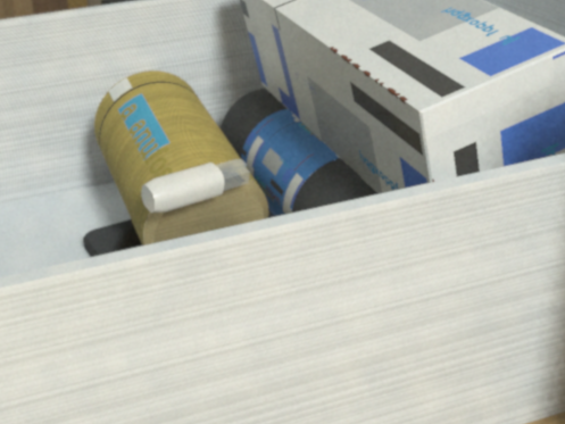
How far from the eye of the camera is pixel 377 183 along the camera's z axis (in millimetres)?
415

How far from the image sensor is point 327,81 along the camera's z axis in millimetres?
421

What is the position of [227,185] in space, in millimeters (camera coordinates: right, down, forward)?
(-26, -12, 402)

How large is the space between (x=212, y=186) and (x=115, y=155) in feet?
0.30

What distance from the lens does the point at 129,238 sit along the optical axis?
48.7 centimetres

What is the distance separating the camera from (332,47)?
1.306 ft

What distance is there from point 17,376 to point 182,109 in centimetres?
22.9

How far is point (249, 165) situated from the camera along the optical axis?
0.51 meters

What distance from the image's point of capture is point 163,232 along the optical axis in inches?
16.35

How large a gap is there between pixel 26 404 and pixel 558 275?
20.1 cm

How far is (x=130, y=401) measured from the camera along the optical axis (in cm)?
28.2

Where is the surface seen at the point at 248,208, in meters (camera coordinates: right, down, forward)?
(-0.017, -0.002, 0.428)

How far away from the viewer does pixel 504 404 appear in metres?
0.36

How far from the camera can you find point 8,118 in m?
0.52

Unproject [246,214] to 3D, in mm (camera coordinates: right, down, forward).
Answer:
(-18, 1, 429)
